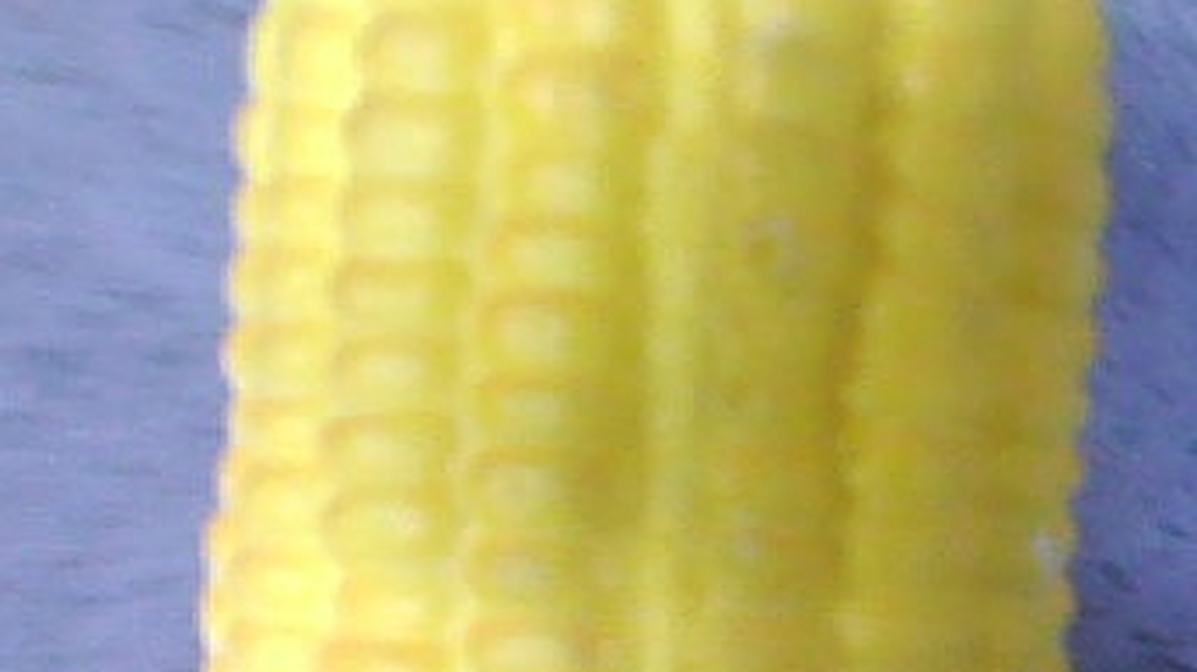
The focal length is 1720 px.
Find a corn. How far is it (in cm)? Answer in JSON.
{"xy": [677, 120], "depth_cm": 8.5}
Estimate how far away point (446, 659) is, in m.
0.09
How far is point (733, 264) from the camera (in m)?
0.09
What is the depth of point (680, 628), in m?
0.09
